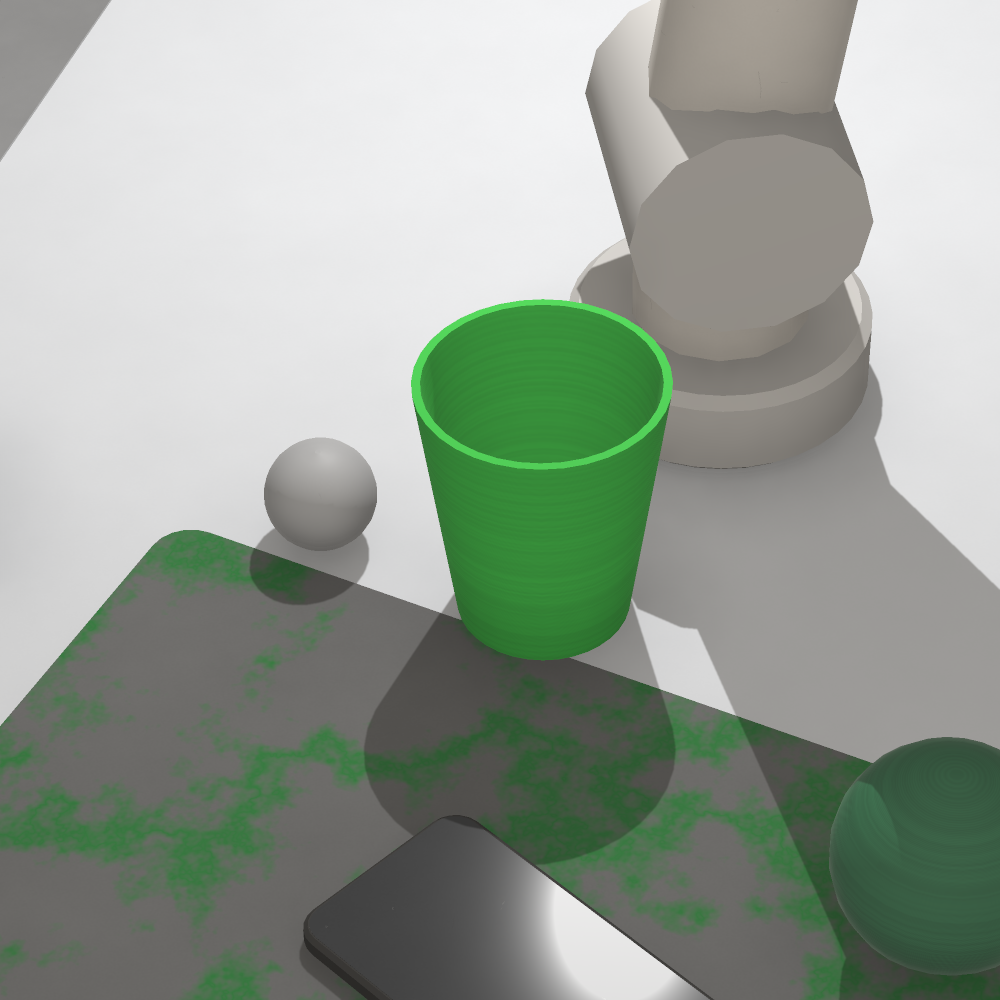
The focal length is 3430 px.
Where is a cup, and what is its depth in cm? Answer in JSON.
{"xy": [542, 521], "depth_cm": 111.5}
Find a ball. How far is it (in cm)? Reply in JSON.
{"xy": [320, 494], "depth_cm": 118.6}
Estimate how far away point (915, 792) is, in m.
1.029
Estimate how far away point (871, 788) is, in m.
1.040
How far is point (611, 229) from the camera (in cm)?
134.8
